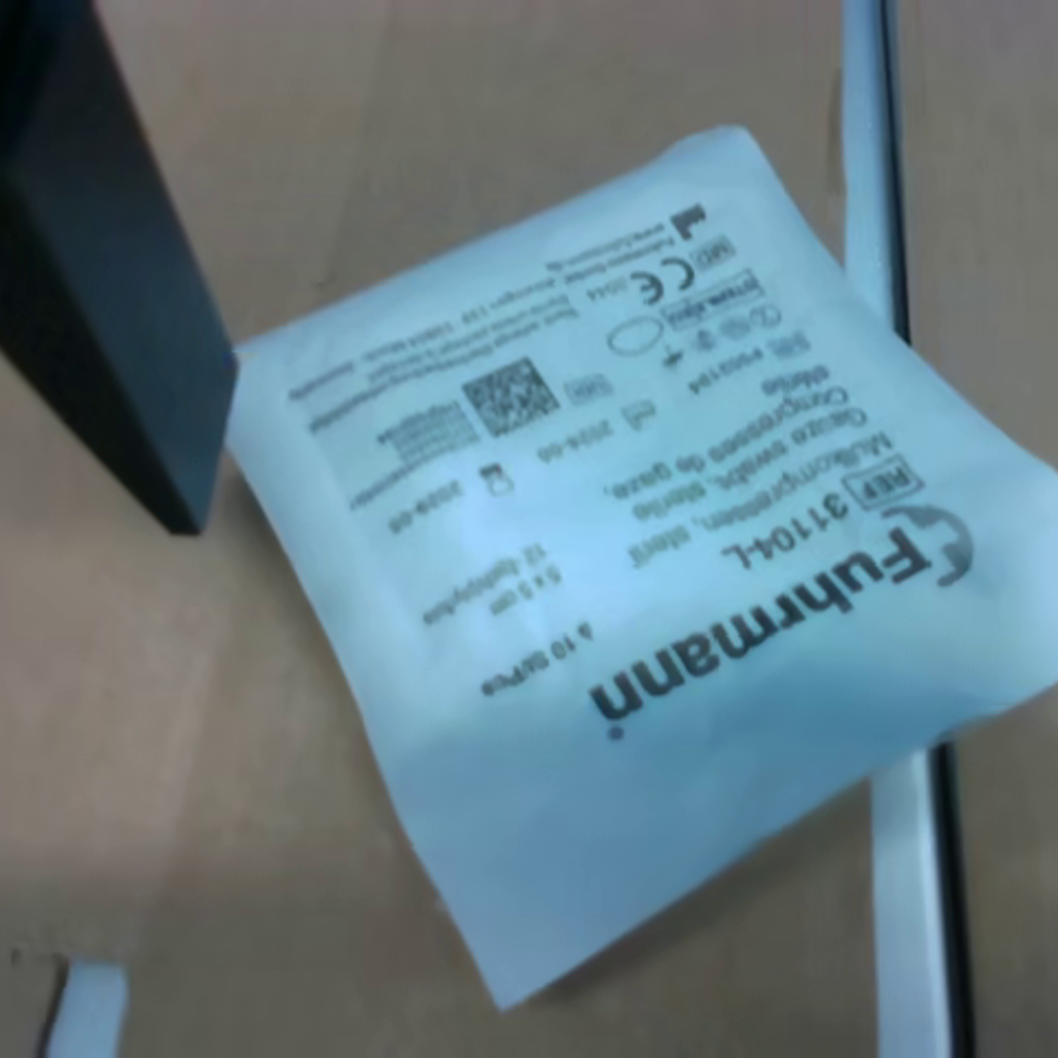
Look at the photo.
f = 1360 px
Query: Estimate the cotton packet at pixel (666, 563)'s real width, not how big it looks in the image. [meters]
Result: The cotton packet at pixel (666, 563): about 0.071m.
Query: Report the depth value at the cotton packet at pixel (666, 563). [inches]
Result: Its depth is about 5.3in.
